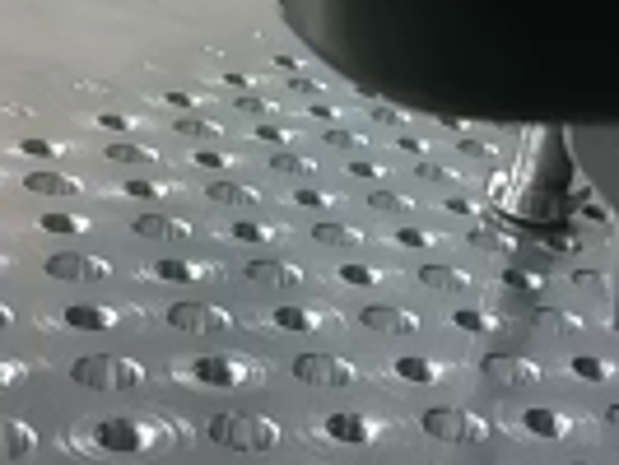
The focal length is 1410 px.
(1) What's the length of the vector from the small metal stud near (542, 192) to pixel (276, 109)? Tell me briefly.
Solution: Estimated: 59 millimeters.
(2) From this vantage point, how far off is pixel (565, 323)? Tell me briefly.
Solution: About 223 millimeters from the camera.
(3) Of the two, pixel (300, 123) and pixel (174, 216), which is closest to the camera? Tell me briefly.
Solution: Closer: pixel (174, 216)
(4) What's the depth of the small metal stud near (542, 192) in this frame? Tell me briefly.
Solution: I'd estimate 254 millimeters.
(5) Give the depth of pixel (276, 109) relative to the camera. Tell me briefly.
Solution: The depth is 285 millimeters.
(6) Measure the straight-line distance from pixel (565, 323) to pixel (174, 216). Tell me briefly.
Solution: ~64 millimeters
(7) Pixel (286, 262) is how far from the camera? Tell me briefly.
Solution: Estimated at 224 millimeters.
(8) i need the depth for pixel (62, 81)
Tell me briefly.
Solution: It's 278 millimeters away.
